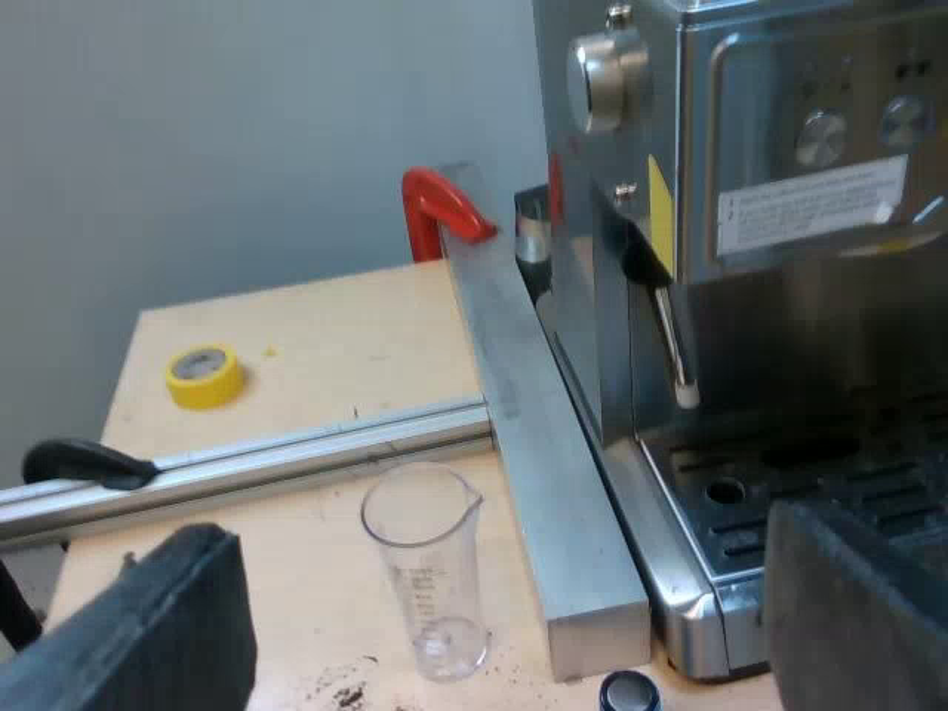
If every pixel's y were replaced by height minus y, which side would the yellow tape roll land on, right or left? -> Left
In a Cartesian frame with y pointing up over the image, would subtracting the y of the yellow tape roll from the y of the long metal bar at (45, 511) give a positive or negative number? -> Negative
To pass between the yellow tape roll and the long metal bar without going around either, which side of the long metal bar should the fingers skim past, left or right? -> Right
